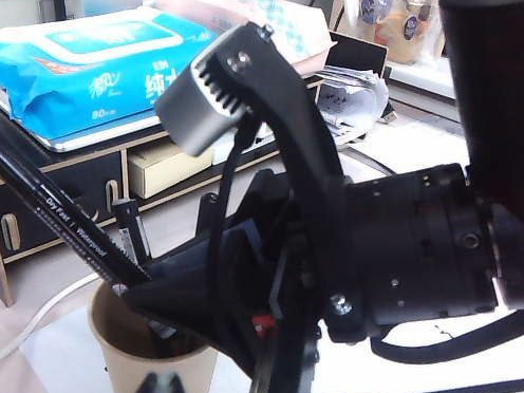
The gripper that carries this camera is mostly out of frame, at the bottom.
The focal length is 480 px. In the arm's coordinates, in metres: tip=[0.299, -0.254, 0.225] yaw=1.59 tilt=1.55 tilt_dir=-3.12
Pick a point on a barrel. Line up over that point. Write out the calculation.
Barrel: pixel (56, 202)
Spot straight below the gripper: below the picture
Gap right in the picture ≈ -0.063 m
Gap up in the picture ≈ 0.126 m
Picture right, in the arm's axes = (cos(yaw), sin(yaw)) = (cos(1.59), sin(1.59)) = (-0.019, 1.000)
Picture up, in the arm's axes = (-sin(yaw), cos(yaw)) = (-1.000, -0.019)
Move = gap right × picture right + gap up × picture up = -0.063 × (-0.019, 1.000) + 0.126 × (-1.000, -0.019) = (-0.125, -0.065) m
Goal = tip + move = (0.299, -0.254) + (-0.125, -0.065) = (0.174, -0.319) m
Distance to move = √((-0.125)² + (-0.065)²) = 0.141 m
Lined up before the move (within 0.02 m)? 0.141 ≥ 0.02, so no
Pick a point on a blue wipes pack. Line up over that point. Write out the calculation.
Blue wipes pack: pixel (91, 58)
Spot straight below the gripper: below the picture
Gap right in the picture ≈ -0.084 m
Gap up in the picture ≈ 0.300 m
Picture right, in the arm's axes = (cos(yaw), sin(yaw)) = (cos(1.59), sin(1.59)) = (-0.019, 1.000)
Picture up, in the arm's axes = (-sin(yaw), cos(yaw)) = (-1.000, -0.019)
Move = gap right × picture right + gap up × picture up = -0.084 × (-0.019, 1.000) + 0.300 × (-1.000, -0.019) = (-0.298, -0.090) m
Goal = tip + move = (0.299, -0.254) + (-0.298, -0.090) = (0.001, -0.344) m
Distance to move = √((-0.298)² + (-0.090)²) = 0.311 m
Lined up before the move (within 0.02 m)? 0.311 ≥ 0.02, so no
